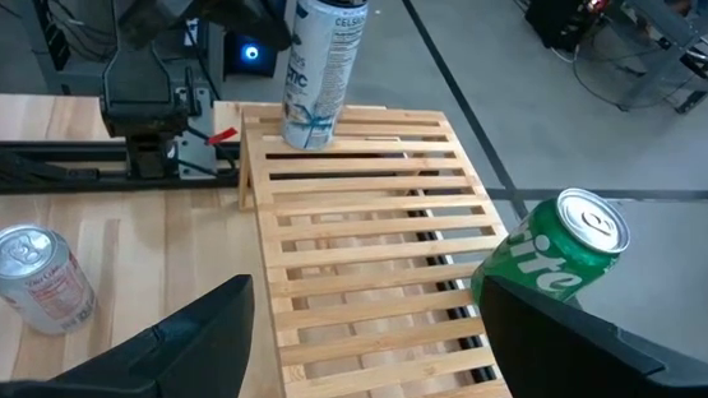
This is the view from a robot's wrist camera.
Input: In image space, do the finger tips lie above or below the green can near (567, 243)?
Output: below
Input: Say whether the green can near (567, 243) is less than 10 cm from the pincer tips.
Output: no
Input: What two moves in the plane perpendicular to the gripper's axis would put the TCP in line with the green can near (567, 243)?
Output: right by 14.1 cm, then down by 5.2 cm
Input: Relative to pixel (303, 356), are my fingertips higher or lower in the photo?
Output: higher
